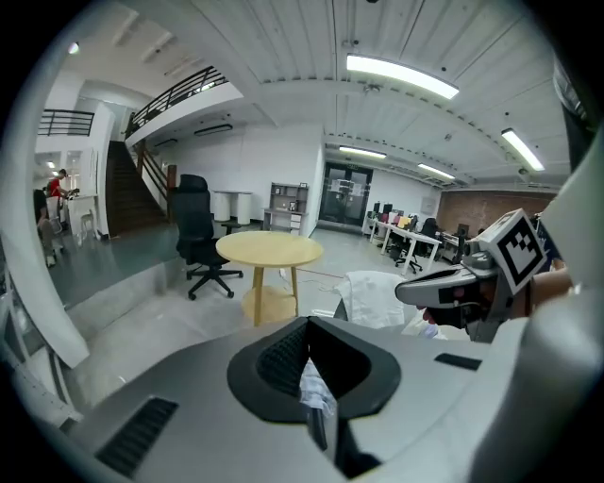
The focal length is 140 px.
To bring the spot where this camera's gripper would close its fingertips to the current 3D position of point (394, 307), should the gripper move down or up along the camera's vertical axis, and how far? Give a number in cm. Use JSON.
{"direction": "down", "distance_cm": 13.9}

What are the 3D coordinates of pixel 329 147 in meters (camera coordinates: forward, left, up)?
(3.840, -0.783, 3.010)

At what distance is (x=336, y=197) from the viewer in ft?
17.301

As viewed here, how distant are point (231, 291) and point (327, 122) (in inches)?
144.59

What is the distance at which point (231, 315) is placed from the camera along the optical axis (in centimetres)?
106.2

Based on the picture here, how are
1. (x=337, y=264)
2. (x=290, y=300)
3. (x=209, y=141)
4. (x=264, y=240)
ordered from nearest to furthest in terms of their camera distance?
1. (x=264, y=240)
2. (x=290, y=300)
3. (x=337, y=264)
4. (x=209, y=141)

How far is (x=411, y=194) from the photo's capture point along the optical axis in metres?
4.376

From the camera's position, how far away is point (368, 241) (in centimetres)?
442.6

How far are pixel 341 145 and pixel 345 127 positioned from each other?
0.441 meters

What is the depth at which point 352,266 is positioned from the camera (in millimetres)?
2379

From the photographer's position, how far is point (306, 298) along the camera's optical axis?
1445mm

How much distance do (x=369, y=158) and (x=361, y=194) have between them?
4.761 ft

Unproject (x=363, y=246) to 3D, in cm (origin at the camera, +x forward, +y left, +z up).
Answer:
(373.4, -162.7, -3.4)

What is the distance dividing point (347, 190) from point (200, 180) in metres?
4.981

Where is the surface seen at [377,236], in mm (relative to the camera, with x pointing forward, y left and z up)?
(4169, -2303, 287)

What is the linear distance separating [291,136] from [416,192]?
4753 mm

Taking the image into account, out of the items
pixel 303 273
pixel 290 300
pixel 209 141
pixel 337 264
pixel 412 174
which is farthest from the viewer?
pixel 412 174

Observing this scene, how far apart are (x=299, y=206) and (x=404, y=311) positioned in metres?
3.024

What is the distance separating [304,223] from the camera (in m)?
3.236

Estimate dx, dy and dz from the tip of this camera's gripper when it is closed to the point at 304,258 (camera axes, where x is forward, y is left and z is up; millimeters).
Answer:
(522, 8, -7)

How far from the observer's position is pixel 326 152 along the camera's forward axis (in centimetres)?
411.8

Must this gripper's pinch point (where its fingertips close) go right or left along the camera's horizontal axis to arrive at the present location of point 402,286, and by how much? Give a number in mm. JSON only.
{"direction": "right", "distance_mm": 123}

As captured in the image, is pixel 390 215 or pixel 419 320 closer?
pixel 419 320

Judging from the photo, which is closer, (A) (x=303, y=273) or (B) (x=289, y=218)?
(A) (x=303, y=273)

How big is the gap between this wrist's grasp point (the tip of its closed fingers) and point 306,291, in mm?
1530

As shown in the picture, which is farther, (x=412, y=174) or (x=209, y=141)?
(x=412, y=174)

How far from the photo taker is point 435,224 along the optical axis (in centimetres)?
225.0
